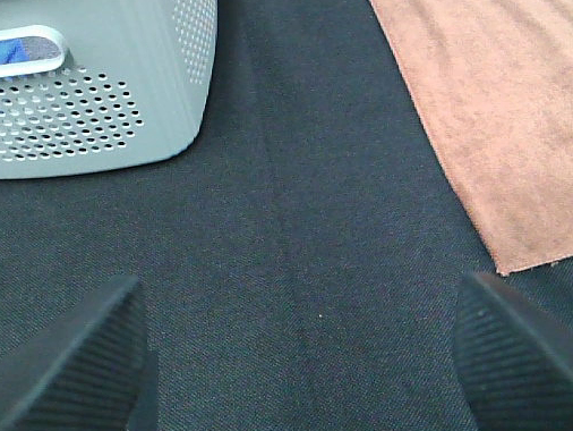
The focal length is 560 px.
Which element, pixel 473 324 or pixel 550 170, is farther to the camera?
pixel 550 170

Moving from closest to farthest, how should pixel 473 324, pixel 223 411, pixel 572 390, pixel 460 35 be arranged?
pixel 572 390
pixel 473 324
pixel 223 411
pixel 460 35

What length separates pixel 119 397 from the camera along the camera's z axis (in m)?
0.109

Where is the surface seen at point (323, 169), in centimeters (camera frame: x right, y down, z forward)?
(3.0, -3.7, 44.9)

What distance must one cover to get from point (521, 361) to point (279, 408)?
27.4 centimetres

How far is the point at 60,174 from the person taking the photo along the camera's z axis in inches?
18.10

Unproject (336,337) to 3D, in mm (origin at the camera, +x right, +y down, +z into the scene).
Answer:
(33, 78, 369)

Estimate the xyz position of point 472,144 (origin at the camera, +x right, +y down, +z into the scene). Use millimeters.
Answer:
(152, -58, 451)

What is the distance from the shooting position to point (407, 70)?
1.650 ft

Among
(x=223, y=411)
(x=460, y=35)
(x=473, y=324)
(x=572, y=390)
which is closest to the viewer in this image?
(x=572, y=390)

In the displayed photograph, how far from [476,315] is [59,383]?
0.074 m

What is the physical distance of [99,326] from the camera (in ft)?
0.319

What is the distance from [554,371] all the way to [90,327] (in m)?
0.072

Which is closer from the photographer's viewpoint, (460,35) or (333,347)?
(333,347)

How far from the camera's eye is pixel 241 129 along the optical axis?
1.579 feet

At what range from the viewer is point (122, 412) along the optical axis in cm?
11.2

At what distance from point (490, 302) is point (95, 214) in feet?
1.274

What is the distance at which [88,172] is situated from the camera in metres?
0.468

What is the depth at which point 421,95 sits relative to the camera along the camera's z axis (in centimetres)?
48.5

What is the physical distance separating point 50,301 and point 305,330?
0.593 ft

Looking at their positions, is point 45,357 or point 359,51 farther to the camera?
point 359,51

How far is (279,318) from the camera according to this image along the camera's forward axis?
38.0 centimetres

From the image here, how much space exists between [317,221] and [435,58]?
208 millimetres
